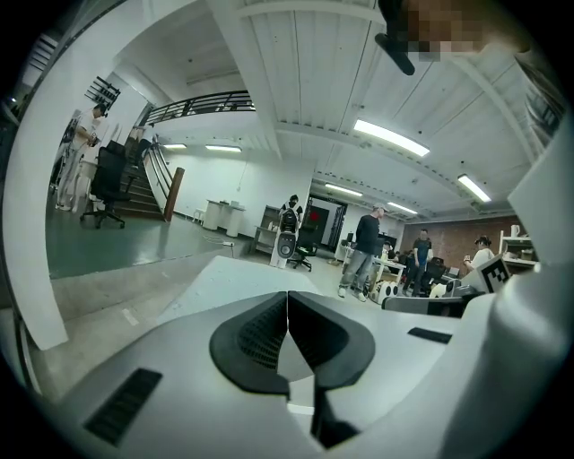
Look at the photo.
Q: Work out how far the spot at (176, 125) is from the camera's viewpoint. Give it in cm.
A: About 274.2 cm from the camera.
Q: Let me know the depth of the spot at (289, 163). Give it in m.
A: It's about 3.580 m away.
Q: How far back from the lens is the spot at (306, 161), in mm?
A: The depth is 3549 mm.
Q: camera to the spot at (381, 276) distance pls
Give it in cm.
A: That's 242.6 cm.
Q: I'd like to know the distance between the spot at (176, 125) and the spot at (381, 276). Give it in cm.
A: Close to 659.3 cm.
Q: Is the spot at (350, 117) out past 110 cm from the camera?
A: yes
